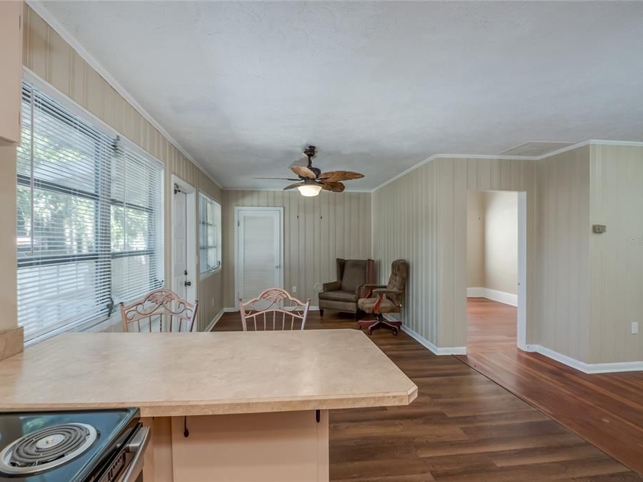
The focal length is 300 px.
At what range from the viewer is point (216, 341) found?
4.77 ft

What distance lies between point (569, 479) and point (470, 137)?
2843 mm

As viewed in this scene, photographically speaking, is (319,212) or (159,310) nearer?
(159,310)

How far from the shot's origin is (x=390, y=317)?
5526mm

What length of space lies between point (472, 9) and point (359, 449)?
262cm

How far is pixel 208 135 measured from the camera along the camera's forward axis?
9.97 ft

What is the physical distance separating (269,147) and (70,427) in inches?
123

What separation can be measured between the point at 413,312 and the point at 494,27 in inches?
150

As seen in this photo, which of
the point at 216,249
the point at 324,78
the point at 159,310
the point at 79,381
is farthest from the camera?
the point at 216,249

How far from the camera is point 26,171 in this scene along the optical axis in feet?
4.32

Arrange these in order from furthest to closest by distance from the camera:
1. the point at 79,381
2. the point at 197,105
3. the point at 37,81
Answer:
the point at 197,105 → the point at 37,81 → the point at 79,381

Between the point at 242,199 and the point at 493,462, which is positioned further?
the point at 242,199

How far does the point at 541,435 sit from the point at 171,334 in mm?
2679

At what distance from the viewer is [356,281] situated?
590 cm

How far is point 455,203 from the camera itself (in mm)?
3878

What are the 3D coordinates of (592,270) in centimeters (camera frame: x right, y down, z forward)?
(288, 31, 337)

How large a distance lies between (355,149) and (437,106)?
49.6 inches

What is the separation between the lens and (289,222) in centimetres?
626

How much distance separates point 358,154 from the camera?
3.83 metres

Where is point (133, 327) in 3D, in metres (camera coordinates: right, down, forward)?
(-1.52, 0.69, 2.37)

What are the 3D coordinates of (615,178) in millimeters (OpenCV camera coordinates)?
(3196, -685, 3455)

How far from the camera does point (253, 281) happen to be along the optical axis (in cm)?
621
